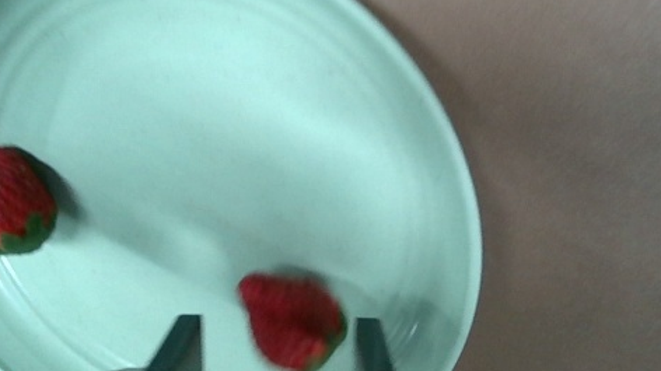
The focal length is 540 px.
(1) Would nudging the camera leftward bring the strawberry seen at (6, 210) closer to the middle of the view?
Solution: yes
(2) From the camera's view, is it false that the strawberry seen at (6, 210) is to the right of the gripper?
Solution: yes
